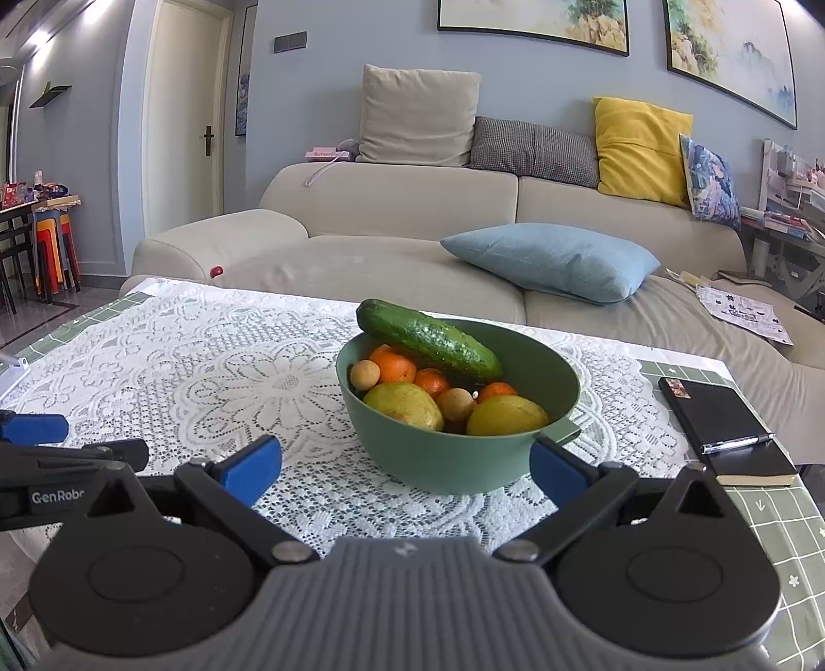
Splitting the image down the middle, would the right piece hold less or more of the black notebook than the left piece?
Answer:
more
If you cut the photo vertically between the black notebook and the cucumber, would the cucumber be on the right-hand piece?
Answer:
no
